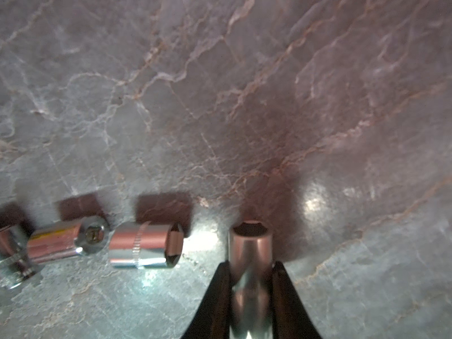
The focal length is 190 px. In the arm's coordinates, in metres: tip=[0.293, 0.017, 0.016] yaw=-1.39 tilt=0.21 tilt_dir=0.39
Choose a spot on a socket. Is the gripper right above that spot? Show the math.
Socket: at (250, 243)
Going straight down, the gripper lands at: (250, 275)
Gap right in the image ≈ 0.000 m
Gap up in the image ≈ 0.024 m
Image right, in the arm's axes = (cos(yaw), sin(yaw)) = (cos(-1.39), sin(-1.39)) = (0.180, -0.984)
Image up, in the arm's axes = (-sin(yaw), cos(yaw)) = (0.984, 0.180)
Move = gap right × image right + gap up × image up = 0.000 × (0.180, -0.984) + 0.024 × (0.984, 0.180) = (0.024, 0.004) m
New position = tip + move = (0.293, 0.017) + (0.024, 0.004) = (0.317, 0.021) m
Distance to move = √(0.024² + 0.004²) = 0.024 m
Lined up (within 0.02 m)? 0.024 ≥ 0.02, so no
